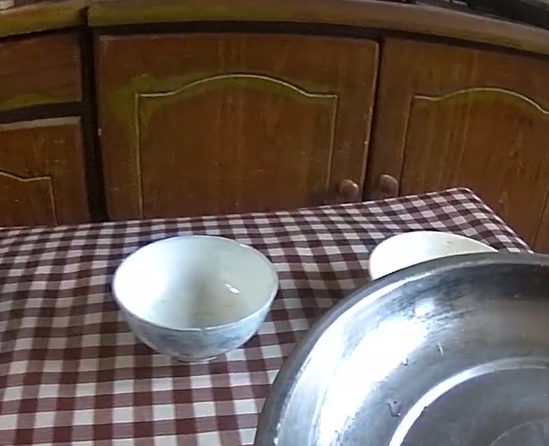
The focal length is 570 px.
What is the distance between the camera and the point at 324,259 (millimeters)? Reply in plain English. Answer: Along the camera's viewing axis, the point at 324,259 is 593 mm out.
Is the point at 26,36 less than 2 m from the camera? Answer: Yes
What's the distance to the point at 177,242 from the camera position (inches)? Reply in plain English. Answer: From the viewpoint of this photo, the point at 177,242 is 19.2 in away.
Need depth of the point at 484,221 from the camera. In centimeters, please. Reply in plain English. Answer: The point at 484,221 appears at a camera distance of 68.3 cm.
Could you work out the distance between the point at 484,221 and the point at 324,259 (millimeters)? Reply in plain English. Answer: The segment joining the point at 484,221 and the point at 324,259 has a length of 235 mm.
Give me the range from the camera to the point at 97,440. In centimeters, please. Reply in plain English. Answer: The point at 97,440 sits 36.5 cm from the camera.
